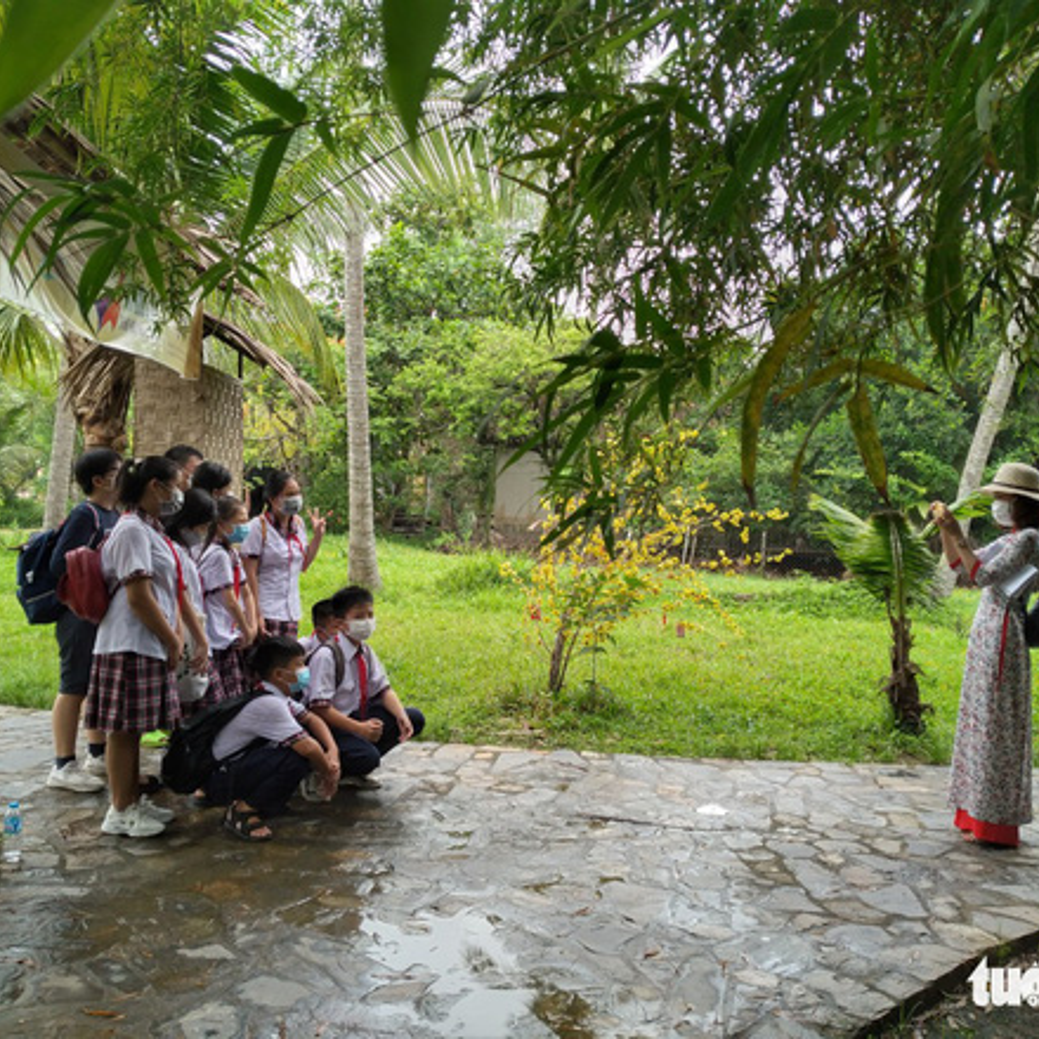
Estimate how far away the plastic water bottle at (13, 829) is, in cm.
398.9
